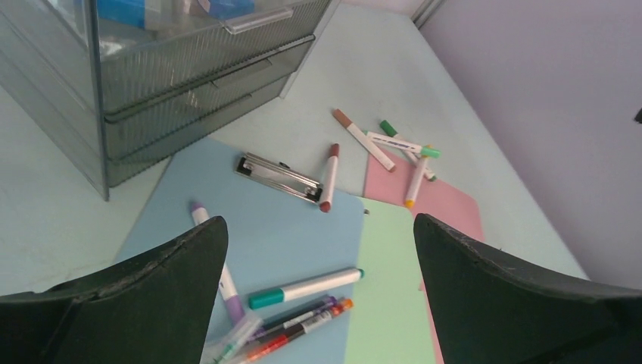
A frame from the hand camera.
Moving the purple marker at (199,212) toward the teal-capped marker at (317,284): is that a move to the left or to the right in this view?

right

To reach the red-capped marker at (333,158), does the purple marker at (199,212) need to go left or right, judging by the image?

right

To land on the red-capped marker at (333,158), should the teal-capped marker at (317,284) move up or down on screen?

up

